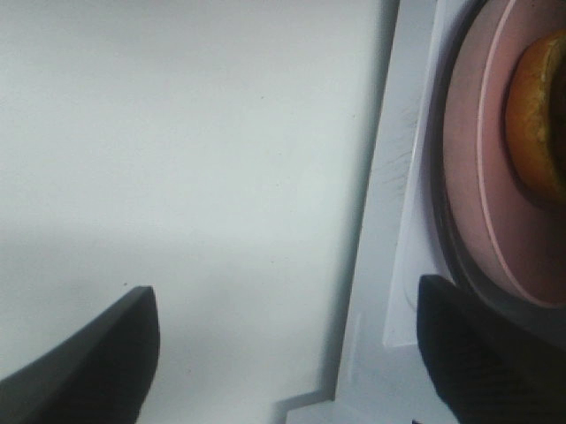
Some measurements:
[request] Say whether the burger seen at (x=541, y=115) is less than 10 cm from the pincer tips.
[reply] No
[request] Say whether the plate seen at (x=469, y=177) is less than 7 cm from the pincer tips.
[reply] No
